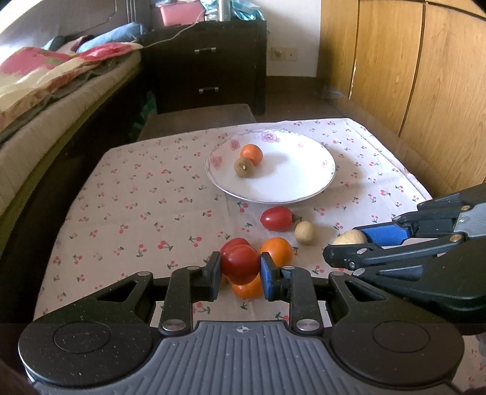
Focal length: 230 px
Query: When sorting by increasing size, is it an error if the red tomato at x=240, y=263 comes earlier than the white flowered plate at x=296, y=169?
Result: no
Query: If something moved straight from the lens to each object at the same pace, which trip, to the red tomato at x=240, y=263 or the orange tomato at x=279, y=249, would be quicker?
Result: the red tomato
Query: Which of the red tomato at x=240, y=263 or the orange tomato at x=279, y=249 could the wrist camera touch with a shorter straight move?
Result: the red tomato
